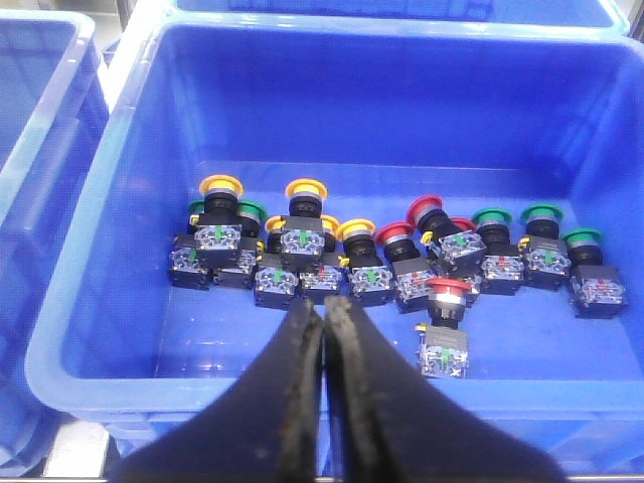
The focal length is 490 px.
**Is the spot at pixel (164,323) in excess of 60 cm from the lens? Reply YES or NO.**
NO

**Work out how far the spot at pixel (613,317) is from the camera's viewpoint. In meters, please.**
approximately 0.441 m

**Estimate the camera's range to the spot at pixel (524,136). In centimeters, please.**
approximately 51.7 cm

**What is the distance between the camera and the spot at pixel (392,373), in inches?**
approximately 3.3 in

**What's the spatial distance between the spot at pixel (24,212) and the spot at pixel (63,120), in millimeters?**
approximately 83 mm

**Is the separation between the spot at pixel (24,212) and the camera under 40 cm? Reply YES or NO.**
YES

